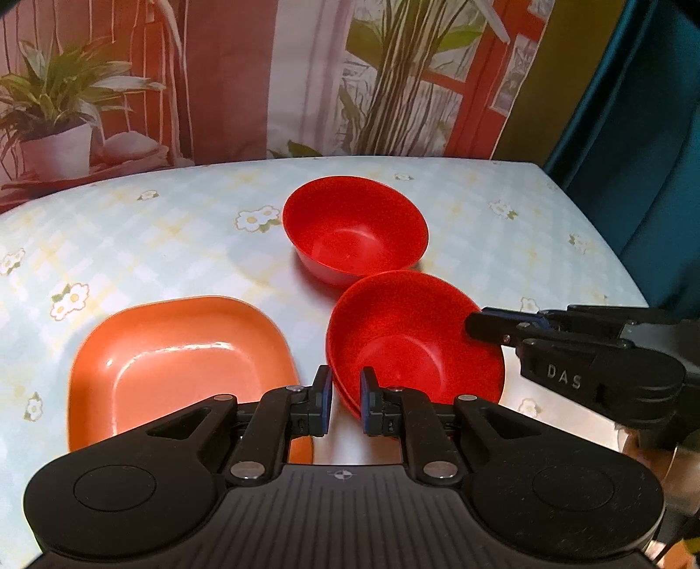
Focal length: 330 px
Compared to point (305, 410), how much farther from the lens is point (246, 54)? In cm, please.
Answer:
20.6 centimetres.
What's the range from the camera to point (66, 345)? In cm, please.
Answer:
19.3 centimetres.
I need the actual distance from point (66, 345) to point (246, 54), not the on-screen one. In cm, please.
Answer:
37.0 centimetres.
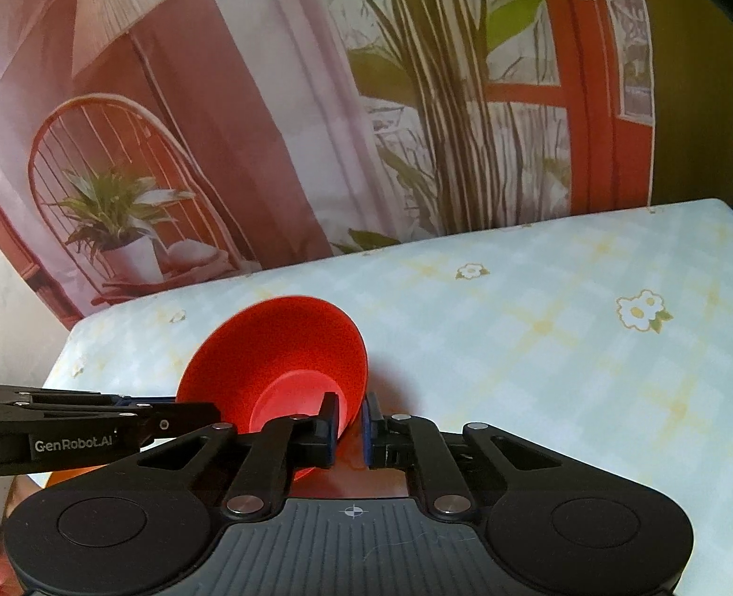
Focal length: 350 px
Compared to point (283, 393), how much farther from the lens is point (420, 22)? In cm, please.
Answer:
3.9 centimetres.
What's the range from the camera to point (200, 186)? In cm, please.
Answer:
37.6 centimetres.
I need the actual distance from point (200, 186) to point (420, 22), not the on-screen one. In cm, please.
Answer:
30.2 centimetres.
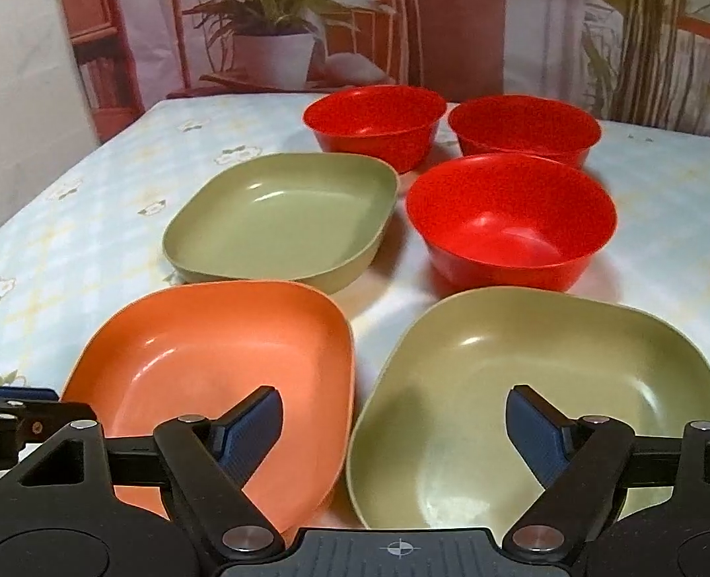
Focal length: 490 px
Compared to point (407, 392), how much farther from the lens is point (639, 290)? In cm, please.
Answer:
4.9 centimetres.
What's the range from the camera to point (681, 87)? In cm, please.
Answer:
44.0 centimetres.
I need the actual distance from point (407, 392) to point (209, 388), not the on-screen one. In cm, please.
Answer:
10.2 centimetres.
